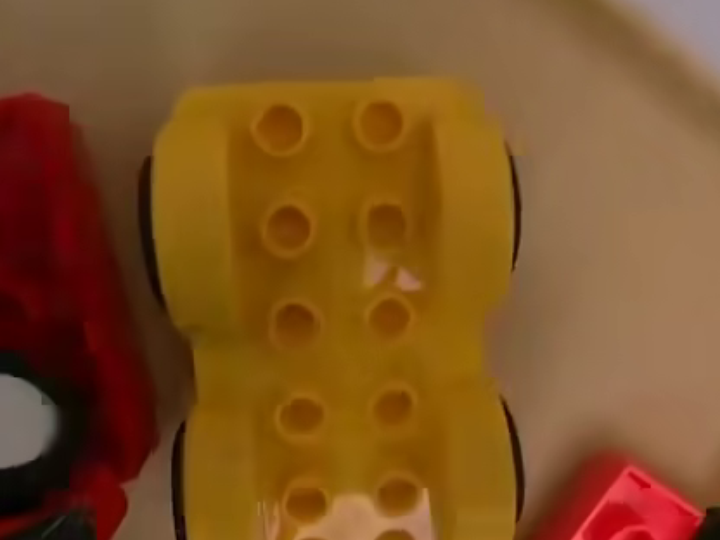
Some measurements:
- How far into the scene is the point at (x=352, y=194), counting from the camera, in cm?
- 11.5 cm
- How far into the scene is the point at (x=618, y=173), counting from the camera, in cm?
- 13.9 cm
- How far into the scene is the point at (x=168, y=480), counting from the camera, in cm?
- 14.2 cm
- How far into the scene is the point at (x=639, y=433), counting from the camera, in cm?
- 14.8 cm
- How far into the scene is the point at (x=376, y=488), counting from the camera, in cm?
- 11.9 cm
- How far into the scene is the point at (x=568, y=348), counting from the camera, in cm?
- 14.4 cm
